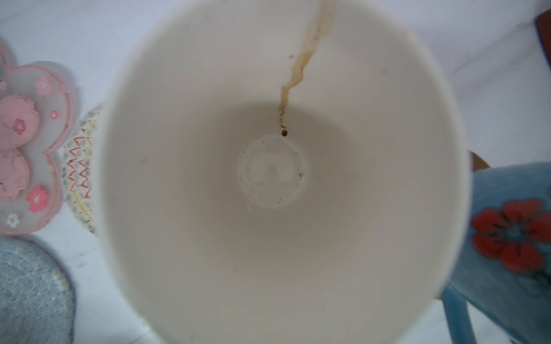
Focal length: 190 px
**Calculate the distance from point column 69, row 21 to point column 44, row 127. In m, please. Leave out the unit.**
0.081

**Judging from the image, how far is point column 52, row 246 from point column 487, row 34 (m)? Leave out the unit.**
0.383

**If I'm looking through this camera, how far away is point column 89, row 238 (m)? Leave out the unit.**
0.148

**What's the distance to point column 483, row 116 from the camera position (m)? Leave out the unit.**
0.157

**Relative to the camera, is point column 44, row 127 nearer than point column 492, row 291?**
no

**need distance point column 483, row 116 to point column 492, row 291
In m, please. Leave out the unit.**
0.146

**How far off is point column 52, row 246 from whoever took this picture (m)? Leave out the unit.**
0.148

